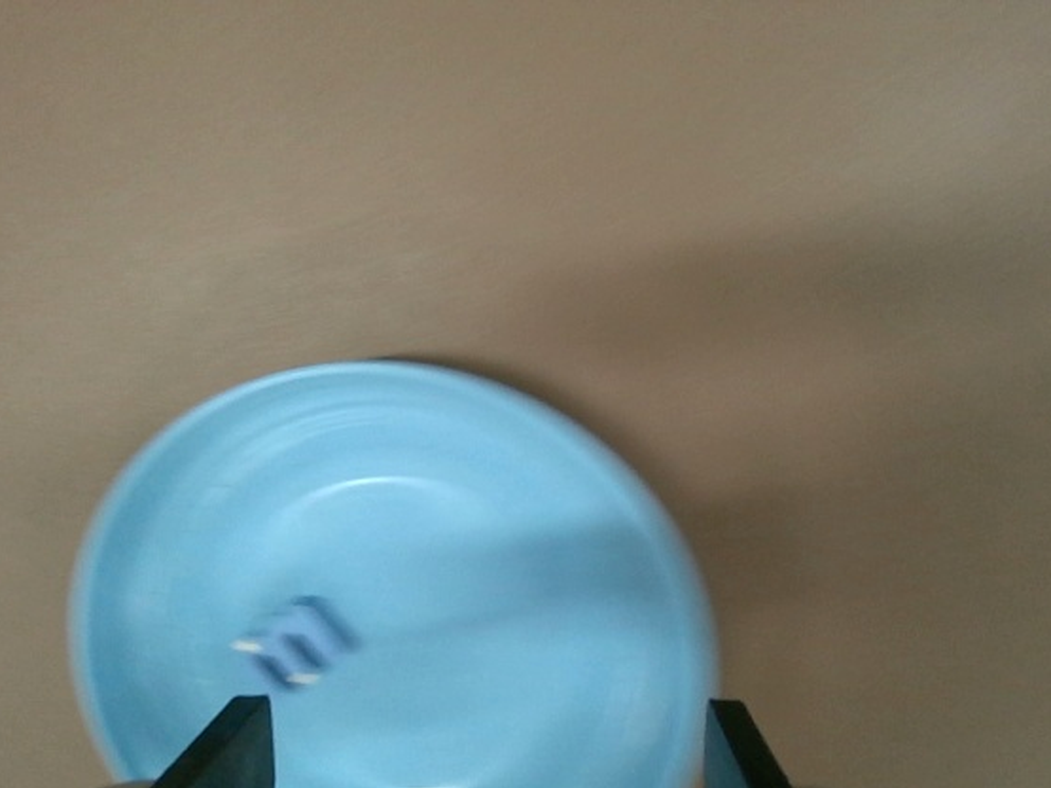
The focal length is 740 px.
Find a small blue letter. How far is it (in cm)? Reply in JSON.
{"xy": [302, 643], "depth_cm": 24.2}
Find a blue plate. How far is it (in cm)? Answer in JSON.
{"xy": [548, 567], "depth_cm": 23.9}
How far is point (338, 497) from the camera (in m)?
0.238
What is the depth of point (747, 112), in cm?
20.8
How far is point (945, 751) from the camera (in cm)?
25.0
